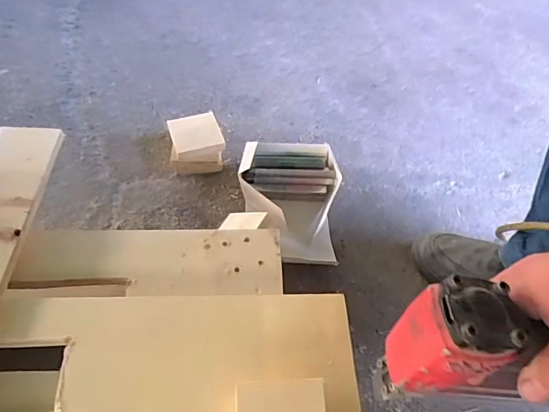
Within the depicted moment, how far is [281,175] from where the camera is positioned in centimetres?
66.0

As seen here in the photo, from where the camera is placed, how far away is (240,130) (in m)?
0.766

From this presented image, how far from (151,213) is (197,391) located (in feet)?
1.025

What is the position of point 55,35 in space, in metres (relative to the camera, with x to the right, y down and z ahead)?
(-0.435, -0.339, 0.903)

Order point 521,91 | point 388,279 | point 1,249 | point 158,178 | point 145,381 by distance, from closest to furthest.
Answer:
1. point 145,381
2. point 1,249
3. point 388,279
4. point 158,178
5. point 521,91

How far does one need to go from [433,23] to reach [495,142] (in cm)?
36.0

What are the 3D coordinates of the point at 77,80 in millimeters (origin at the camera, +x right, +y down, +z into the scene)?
(-357, -227, 826)

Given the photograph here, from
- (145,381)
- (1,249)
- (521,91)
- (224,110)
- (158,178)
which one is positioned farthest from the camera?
(521,91)

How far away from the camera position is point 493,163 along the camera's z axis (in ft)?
2.523

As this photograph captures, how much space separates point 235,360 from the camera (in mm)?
416

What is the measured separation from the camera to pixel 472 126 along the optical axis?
0.820 m

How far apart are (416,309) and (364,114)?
0.583 meters

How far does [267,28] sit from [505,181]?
0.558 m

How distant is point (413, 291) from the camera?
1.919 ft

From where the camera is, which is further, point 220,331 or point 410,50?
point 410,50

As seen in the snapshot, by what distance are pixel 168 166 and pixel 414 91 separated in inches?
19.12

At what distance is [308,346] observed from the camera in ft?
1.394

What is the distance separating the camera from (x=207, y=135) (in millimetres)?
688

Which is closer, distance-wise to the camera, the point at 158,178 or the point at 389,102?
the point at 158,178

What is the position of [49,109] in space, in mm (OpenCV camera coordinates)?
(-382, -164, 772)

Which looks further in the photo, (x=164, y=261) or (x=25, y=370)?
(x=164, y=261)

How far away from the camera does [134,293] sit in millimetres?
476
